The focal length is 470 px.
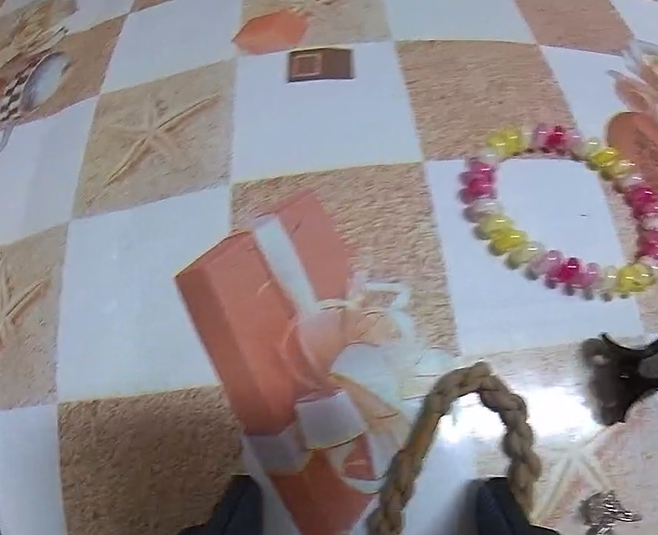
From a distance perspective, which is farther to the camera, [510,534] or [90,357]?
[90,357]

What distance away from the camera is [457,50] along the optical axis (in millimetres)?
176

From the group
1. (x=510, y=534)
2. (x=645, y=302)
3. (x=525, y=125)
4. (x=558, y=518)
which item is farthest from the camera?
(x=525, y=125)

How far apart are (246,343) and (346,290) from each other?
0.03 m

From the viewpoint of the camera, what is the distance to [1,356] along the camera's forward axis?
0.14m

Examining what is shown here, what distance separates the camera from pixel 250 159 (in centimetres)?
15.9

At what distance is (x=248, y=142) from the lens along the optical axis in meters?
0.16

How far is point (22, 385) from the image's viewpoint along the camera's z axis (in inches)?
5.25

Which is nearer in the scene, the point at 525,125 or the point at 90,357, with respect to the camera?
the point at 90,357

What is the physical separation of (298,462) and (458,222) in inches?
3.42

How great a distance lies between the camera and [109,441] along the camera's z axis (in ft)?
0.41

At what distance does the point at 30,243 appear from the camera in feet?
0.51

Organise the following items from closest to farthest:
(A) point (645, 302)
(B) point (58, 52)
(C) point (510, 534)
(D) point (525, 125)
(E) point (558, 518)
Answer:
(C) point (510, 534) < (E) point (558, 518) < (A) point (645, 302) < (D) point (525, 125) < (B) point (58, 52)

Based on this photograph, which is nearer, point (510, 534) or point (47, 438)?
point (510, 534)

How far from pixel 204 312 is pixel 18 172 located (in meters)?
0.12

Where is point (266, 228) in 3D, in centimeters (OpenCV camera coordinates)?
(-2.0, -1.3, 14.7)

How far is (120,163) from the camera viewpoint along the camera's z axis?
16.4 cm

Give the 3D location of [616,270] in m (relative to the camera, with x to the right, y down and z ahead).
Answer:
(0.089, -0.003, 0.127)

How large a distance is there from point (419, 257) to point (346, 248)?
22 millimetres

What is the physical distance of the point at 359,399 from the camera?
0.12 m

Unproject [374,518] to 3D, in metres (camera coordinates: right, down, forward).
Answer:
(0.011, 0.066, 0.111)

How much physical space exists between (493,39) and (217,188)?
0.431 ft

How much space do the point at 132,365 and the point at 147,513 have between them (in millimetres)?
45
